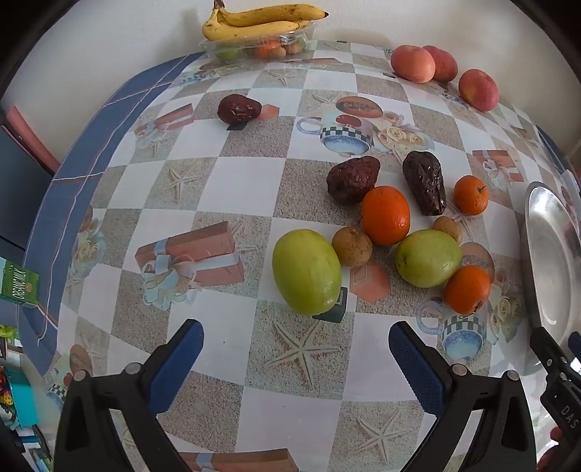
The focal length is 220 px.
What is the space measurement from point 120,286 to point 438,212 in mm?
275

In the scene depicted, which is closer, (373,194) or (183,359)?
(183,359)

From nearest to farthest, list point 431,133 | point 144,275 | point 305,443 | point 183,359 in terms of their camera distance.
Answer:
point 183,359, point 305,443, point 144,275, point 431,133

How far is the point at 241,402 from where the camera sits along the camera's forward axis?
0.124 m

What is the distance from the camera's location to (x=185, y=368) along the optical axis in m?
0.082

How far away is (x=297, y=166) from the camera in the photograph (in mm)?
180

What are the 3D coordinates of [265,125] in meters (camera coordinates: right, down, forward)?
(-0.030, -0.133, 0.199)

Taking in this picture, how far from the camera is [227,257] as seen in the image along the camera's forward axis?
15.7 cm

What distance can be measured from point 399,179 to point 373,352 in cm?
14.3

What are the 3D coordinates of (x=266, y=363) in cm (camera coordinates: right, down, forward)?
(-1.8, 7.1, 13.3)

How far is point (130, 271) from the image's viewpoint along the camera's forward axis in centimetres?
15.7

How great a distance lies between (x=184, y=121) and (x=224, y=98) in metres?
0.071

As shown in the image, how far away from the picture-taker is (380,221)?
0.128 m

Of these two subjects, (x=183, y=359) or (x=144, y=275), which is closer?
(x=183, y=359)

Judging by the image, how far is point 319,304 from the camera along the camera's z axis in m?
0.115

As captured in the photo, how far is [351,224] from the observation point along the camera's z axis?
0.160 metres

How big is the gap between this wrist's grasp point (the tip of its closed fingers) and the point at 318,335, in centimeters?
2.4

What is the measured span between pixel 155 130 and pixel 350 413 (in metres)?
0.357

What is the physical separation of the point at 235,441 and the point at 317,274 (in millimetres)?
134

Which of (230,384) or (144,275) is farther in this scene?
(144,275)

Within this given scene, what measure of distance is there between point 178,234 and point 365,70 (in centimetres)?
33.4

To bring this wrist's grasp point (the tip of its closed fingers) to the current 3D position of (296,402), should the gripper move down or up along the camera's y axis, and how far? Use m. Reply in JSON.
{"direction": "down", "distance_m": 0.062}

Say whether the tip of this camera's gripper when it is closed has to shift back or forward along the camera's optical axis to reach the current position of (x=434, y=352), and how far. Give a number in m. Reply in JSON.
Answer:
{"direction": "back", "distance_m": 0.057}

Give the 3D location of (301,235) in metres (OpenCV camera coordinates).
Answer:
(0.004, -0.011, 0.123)

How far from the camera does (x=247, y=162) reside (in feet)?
0.605

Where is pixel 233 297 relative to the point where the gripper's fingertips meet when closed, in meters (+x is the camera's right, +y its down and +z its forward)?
(-0.041, -0.006, 0.017)

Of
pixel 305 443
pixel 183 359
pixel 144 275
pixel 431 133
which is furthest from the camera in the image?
pixel 431 133
